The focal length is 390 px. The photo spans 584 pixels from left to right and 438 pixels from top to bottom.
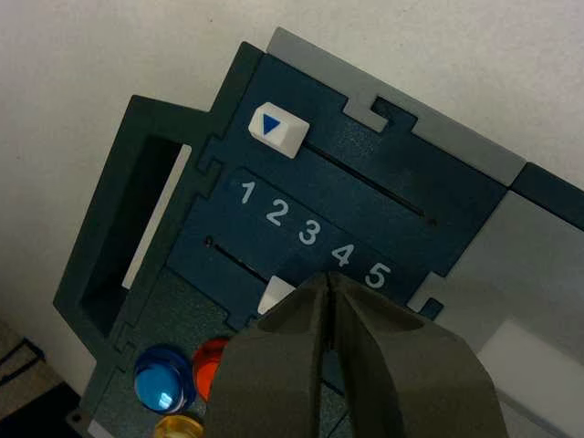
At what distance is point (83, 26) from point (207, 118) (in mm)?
188

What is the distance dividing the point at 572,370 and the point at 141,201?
0.192 metres

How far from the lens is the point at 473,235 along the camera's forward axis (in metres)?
0.132

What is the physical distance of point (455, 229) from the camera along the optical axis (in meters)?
0.133

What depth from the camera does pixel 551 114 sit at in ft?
0.614

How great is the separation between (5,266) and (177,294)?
251 mm

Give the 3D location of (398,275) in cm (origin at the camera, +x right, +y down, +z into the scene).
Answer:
(3.9, 2.1, 14.2)

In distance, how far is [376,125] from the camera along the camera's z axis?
13.7 cm

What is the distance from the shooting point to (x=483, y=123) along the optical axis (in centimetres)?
19.8

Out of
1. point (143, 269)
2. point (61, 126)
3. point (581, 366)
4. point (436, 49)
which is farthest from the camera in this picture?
point (61, 126)

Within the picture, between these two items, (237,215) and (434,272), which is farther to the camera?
(237,215)

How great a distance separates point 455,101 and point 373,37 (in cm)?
5.7

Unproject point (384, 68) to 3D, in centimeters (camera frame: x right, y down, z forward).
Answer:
(5.1, -8.3, 21.3)

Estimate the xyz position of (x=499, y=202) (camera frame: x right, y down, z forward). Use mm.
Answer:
(70, -6, 127)

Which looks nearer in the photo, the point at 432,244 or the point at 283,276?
the point at 432,244

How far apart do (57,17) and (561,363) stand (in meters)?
0.361

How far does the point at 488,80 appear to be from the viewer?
0.195 meters

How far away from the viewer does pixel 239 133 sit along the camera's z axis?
0.155m

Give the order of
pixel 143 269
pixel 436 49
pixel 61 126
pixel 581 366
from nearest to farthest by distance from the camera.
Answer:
pixel 581 366 < pixel 143 269 < pixel 436 49 < pixel 61 126

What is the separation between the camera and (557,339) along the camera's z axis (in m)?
0.128

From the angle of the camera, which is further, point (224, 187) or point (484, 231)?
point (224, 187)

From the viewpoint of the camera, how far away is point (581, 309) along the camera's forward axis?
124 mm

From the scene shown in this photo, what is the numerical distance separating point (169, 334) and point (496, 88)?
0.664ft
